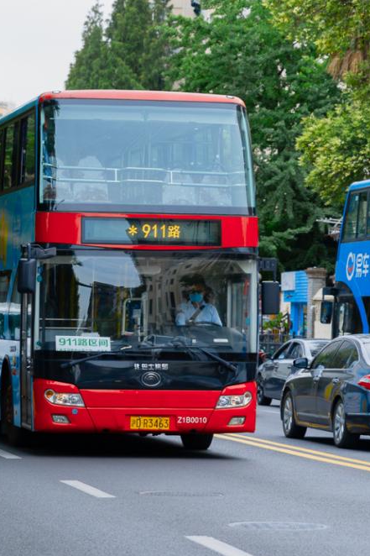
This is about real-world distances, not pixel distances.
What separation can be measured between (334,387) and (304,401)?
1.58 m

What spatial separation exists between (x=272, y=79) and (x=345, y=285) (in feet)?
85.8

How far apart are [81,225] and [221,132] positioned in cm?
192

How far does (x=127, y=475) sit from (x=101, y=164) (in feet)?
13.2

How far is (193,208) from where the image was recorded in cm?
2119

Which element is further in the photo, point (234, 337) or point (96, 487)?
point (234, 337)

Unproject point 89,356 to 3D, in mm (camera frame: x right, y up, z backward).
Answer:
(-1069, -876, -21014)

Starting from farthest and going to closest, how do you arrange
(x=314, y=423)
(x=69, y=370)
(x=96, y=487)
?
1. (x=314, y=423)
2. (x=69, y=370)
3. (x=96, y=487)

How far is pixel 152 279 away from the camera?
2112 centimetres

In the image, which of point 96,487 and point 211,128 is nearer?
point 96,487

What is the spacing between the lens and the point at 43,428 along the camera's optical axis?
2111 cm

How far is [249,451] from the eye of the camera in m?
24.0

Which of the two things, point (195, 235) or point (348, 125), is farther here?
point (348, 125)

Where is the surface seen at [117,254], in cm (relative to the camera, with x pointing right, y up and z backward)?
(-75, 27, -2109)

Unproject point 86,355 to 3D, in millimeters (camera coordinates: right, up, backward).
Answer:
(-1097, -867, -21013)

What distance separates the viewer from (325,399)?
26012 millimetres

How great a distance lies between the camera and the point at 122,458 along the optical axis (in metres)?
21.7

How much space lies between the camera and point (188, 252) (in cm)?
2113

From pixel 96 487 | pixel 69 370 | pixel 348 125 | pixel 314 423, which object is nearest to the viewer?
pixel 96 487

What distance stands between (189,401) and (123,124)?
10.5 feet

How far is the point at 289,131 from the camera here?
200ft

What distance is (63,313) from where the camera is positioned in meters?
21.1

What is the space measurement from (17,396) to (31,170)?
8.87 feet
